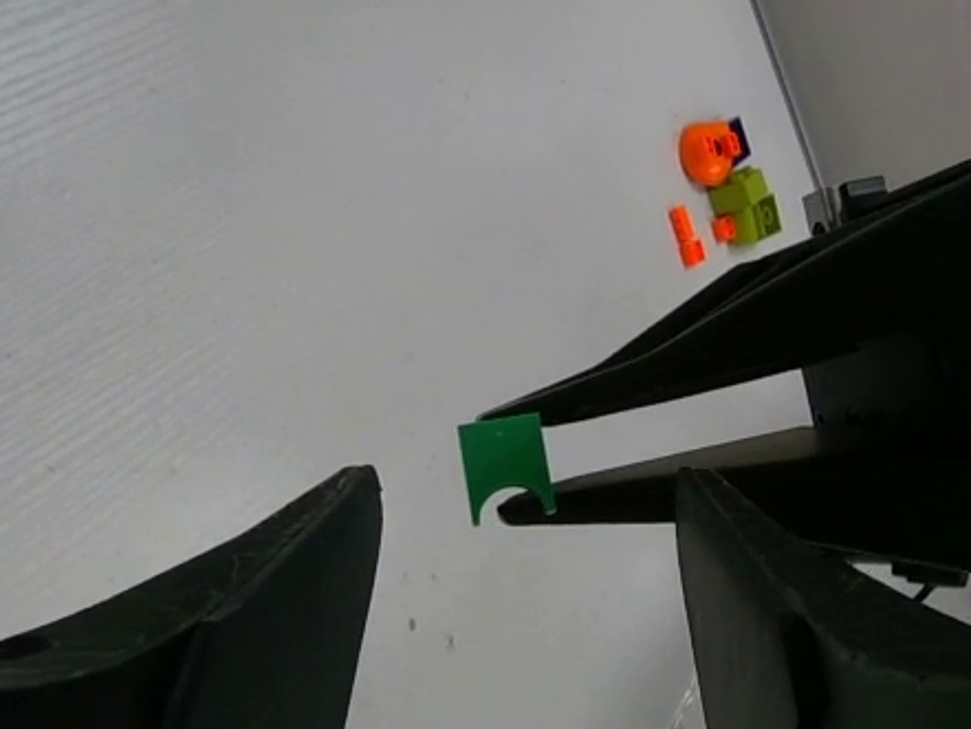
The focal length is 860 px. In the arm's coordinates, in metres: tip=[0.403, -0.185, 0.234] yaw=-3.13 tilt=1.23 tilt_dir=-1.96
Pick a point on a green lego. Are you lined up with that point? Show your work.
Green lego: pixel (503, 450)
Spot straight below the gripper: (70, 510)
Offset right in the picture ≈ 0.005 m
Offset up in the picture ≈ 0.007 m
Picture right, in the arm's axes = (cos(yaw), sin(yaw)) = (cos(-3.13), sin(-3.13)) = (-1.000, -0.012)
Picture up, in the arm's axes = (-sin(yaw), cos(yaw)) = (0.012, -1.000)
Move = offset right × picture right + offset up × picture up = 0.005 × (-1.000, -0.012) + 0.007 × (0.012, -1.000) = (-0.005, -0.007) m
Target = tip + move = (0.403, -0.185) + (-0.005, -0.007) = (0.398, -0.192) m
Length of the move = √((-0.005)² + (-0.007)²) = 0.009 m
Lined up (within 0.02 m)? 0.009 < 0.02, so yes
